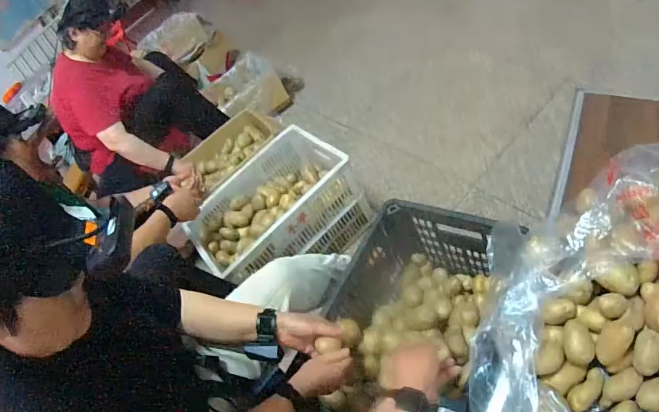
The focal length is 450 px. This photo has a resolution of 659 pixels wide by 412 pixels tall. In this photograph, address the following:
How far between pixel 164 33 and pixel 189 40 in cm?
27.9

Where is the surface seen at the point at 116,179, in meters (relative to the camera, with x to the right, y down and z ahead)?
(-0.807, -0.097, 1.537)

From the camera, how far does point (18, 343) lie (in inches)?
16.64

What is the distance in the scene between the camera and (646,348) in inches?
20.02

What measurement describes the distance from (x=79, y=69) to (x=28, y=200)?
1.186m

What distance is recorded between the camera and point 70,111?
136.4 cm

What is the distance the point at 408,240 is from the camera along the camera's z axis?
108.3cm

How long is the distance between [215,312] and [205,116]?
1143mm

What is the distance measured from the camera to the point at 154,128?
1.560 m

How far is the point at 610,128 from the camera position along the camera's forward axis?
878 millimetres

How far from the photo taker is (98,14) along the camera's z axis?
393.0 cm

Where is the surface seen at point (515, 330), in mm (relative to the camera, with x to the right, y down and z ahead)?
(281, 193, 626)

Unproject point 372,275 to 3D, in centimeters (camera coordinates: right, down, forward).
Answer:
(9.9, 16.0, 102.4)

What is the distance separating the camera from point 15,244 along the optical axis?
0.402m

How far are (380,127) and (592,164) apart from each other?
0.855m

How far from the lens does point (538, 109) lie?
1.348 metres
